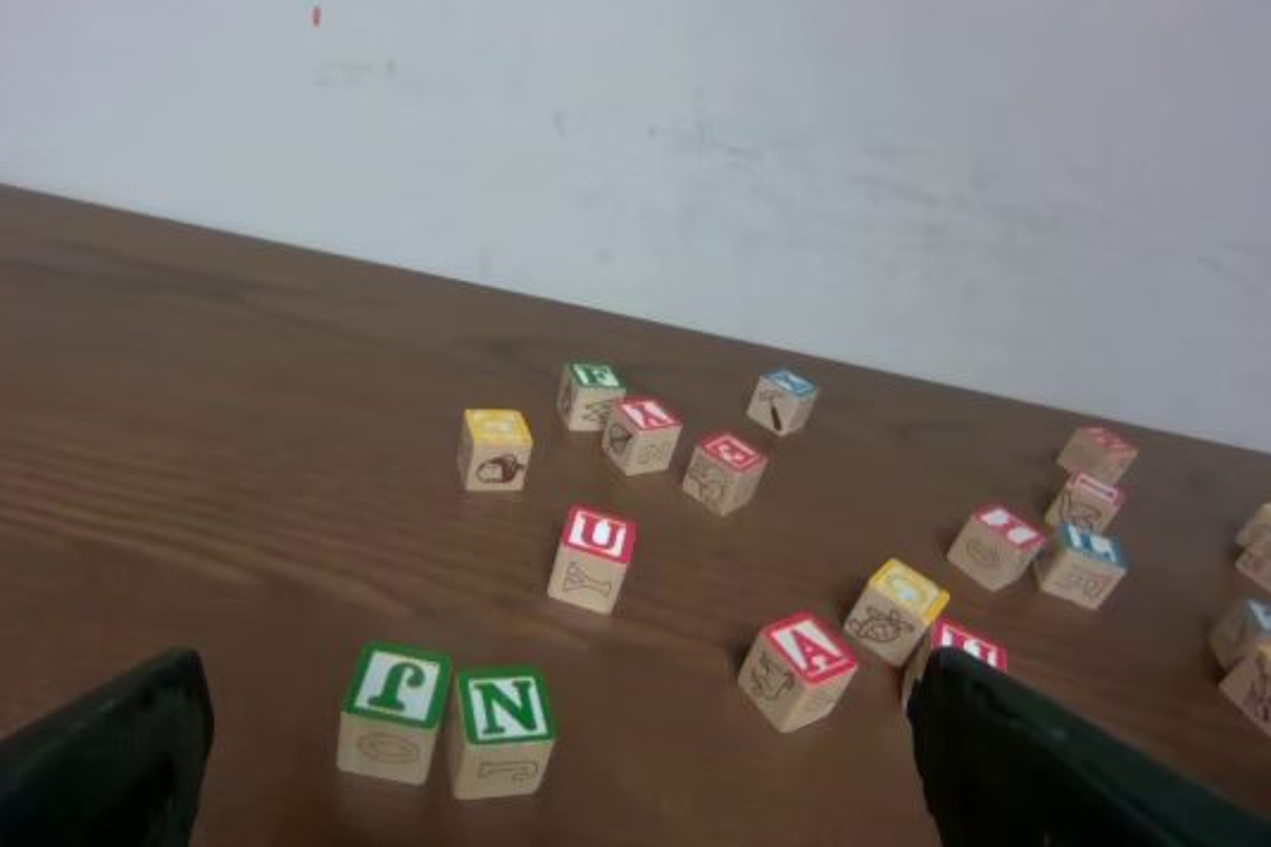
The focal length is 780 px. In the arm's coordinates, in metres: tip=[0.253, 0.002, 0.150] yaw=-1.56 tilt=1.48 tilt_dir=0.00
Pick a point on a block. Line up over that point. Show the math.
Block: pixel (398, 691)
Where the gripper would land: below the image
Offset right in the image ~ -0.022 m
Offset up in the image ~ 0.101 m
Image right, in the arm's axes = (cos(yaw), sin(yaw)) = (cos(-1.56), sin(-1.56)) = (0.011, -1.000)
Image up, in the arm's axes = (-sin(yaw), cos(yaw)) = (1.000, 0.011)
Move = offset right * image right + offset up * image up = -0.022 * (0.011, -1.000) + 0.101 * (1.000, 0.011) = (0.101, 0.023) m
Goal = tip + move = (0.253, 0.002) + (0.101, 0.023) = (0.354, 0.025) m
Length of the move = sqrt(0.101**2 + 0.023**2) = 0.104 m
Lined up before moving (within 0.02 m)? 0.104 >= 0.02, so no
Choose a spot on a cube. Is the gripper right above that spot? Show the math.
Cube: pixel (800, 664)
Where the gripper would land: below the image
Offset right in the image ~ 0.122 m
Offset up in the image ~ 0.137 m
Image right, in the arm's axes = (cos(yaw), sin(yaw)) = (cos(-1.56), sin(-1.56)) = (0.011, -1.000)
Image up, in the arm's axes = (-sin(yaw), cos(yaw)) = (1.000, 0.011)
Move = offset right * image right + offset up * image up = 0.122 * (0.011, -1.000) + 0.137 * (1.000, 0.011) = (0.138, -0.120) m
Goal = tip + move = (0.253, 0.002) + (0.138, -0.120) = (0.391, -0.118) m
Length of the move = sqrt(0.138**2 + (-0.120)**2) = 0.183 m
Lined up (within 0.02 m)? 0.183 >= 0.02, so no
